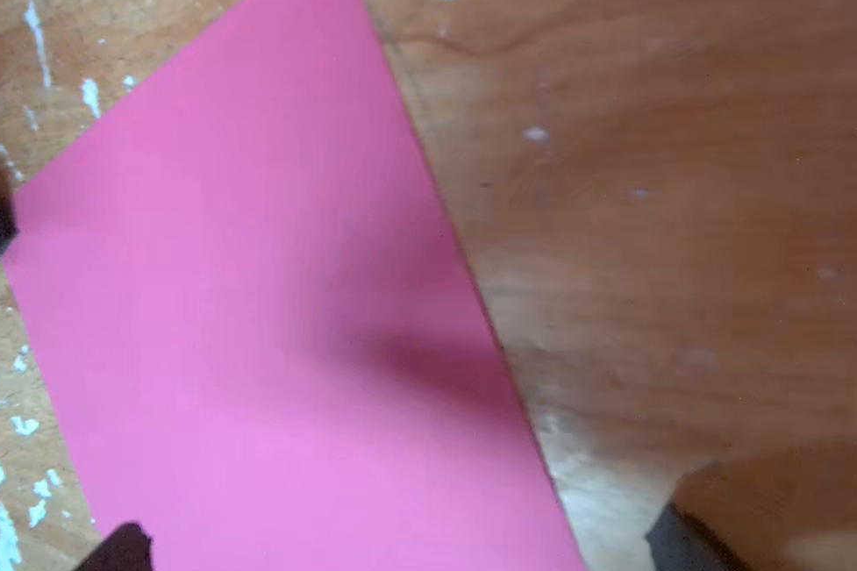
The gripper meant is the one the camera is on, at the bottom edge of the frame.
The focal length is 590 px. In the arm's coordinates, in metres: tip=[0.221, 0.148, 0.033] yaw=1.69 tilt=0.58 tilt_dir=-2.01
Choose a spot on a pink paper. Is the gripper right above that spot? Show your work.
Pink paper: at (274, 366)
Where the gripper would land: (466, 481)
Error right in the image ≈ -0.047 m
Error up in the image ≈ 0.013 m
Image right, in the arm's axes = (cos(yaw), sin(yaw)) = (cos(1.69), sin(1.69)) = (-0.119, 0.993)
Image up, in the arm's axes = (-sin(yaw), cos(yaw)) = (-0.993, -0.119)
Move = error right × image right + error up × image up = -0.047 × (-0.119, 0.993) + 0.013 × (-0.993, -0.119) = (-0.007, -0.048) m
Goal = tip + move = (0.221, 0.148) + (-0.007, -0.048) = (0.214, 0.100) m
Distance to move = √((-0.007)² + (-0.048)²) = 0.049 m
Lined up (within 0.02 m)? 0.049 ≥ 0.02, so no
